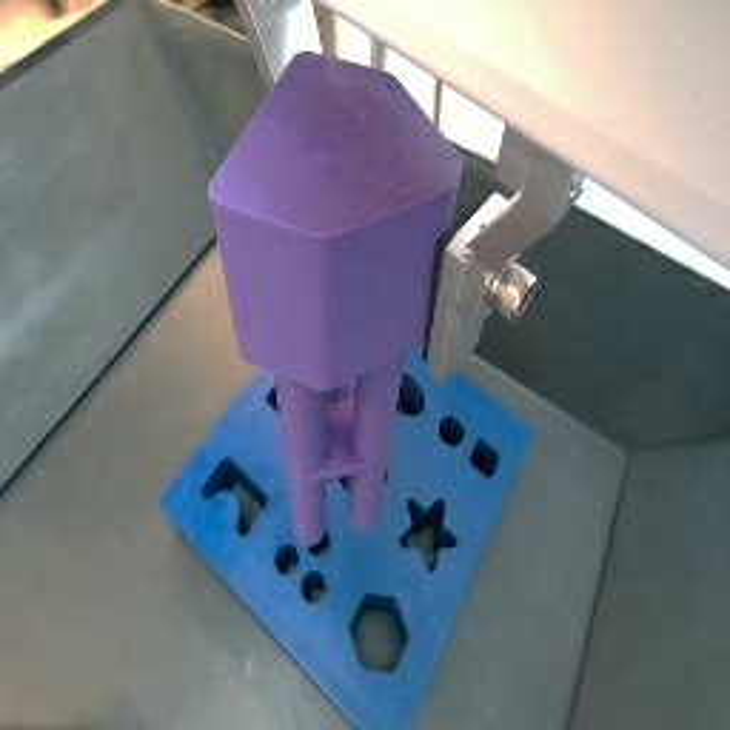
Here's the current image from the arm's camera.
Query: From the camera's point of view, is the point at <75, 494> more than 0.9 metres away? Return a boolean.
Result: false
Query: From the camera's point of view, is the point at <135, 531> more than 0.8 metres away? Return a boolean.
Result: false
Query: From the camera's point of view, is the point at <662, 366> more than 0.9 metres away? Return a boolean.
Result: false
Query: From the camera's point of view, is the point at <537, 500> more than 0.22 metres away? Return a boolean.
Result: true
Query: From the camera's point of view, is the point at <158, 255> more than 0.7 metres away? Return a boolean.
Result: false
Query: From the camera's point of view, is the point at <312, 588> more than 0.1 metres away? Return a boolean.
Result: true
